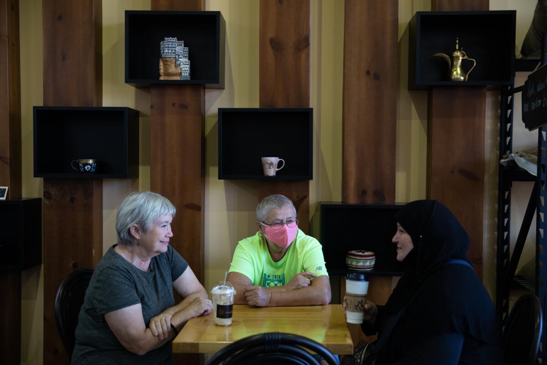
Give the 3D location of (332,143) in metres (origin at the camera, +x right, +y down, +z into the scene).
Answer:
(0.39, -0.25, 3.24)

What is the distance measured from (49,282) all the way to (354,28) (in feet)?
8.34

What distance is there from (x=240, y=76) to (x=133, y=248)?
1568 millimetres

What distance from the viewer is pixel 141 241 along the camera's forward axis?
2.06m

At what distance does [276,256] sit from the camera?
2.59 metres

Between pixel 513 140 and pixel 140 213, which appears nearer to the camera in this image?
pixel 140 213

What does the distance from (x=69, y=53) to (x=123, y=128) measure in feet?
1.97

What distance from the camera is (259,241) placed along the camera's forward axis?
2613 millimetres

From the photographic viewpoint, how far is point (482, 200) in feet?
10.1

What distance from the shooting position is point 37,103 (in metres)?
3.32

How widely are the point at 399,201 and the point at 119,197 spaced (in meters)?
1.86

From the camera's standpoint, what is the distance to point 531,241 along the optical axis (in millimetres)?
3139

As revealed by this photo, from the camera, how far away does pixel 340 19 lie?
3221 millimetres

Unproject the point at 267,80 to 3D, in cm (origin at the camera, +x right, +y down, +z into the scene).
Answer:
(-4, -65, 315)

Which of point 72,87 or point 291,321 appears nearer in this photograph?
point 291,321

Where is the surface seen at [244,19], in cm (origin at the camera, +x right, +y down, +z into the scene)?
(-19, -106, 324)

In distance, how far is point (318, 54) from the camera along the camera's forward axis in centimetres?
323

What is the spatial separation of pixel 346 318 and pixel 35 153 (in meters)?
2.19

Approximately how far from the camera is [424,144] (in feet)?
10.6

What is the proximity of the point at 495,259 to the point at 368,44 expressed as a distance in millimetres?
1585

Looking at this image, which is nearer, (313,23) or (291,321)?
(291,321)
